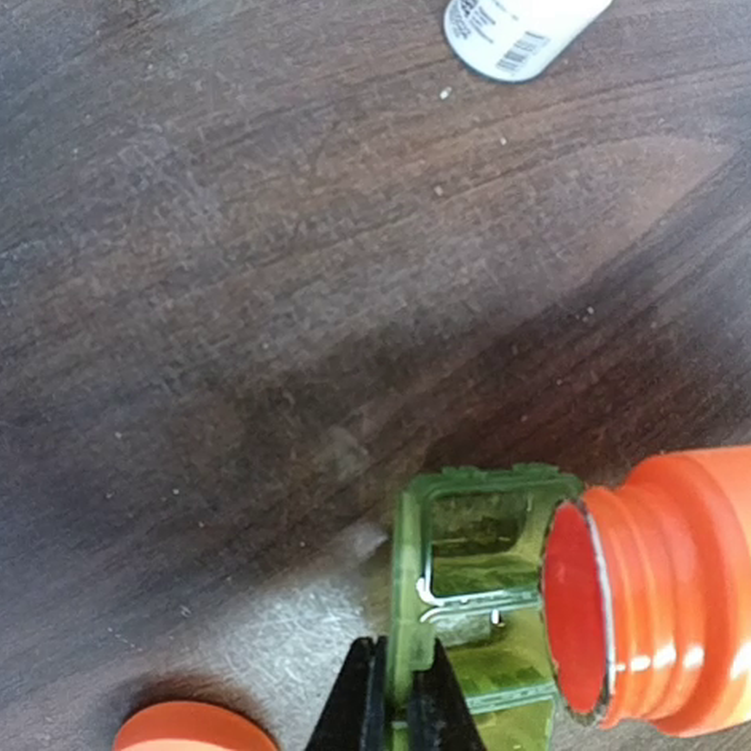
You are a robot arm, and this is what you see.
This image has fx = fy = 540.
Work out how far the gripper fingertips are from the cap at x=179, y=726.
=> roughly 69 mm
Work out how far the gripper fingertips are from the orange bottle at x=715, y=587.
=> roughly 59 mm
